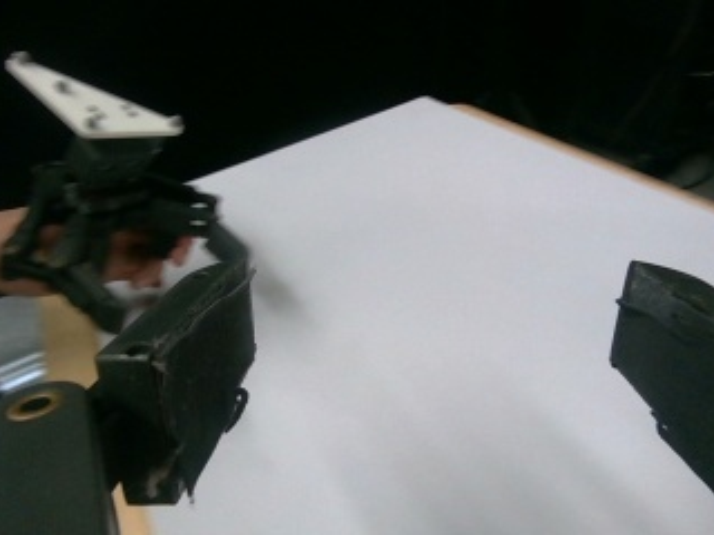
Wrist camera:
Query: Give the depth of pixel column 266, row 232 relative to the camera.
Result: 48.7 cm.
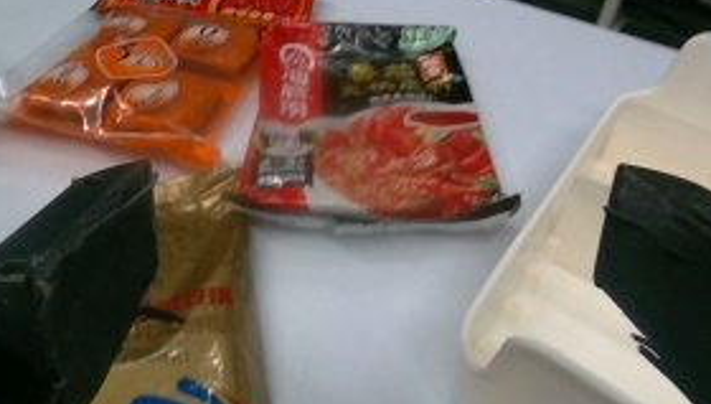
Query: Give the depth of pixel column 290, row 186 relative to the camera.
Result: 27.7 cm.
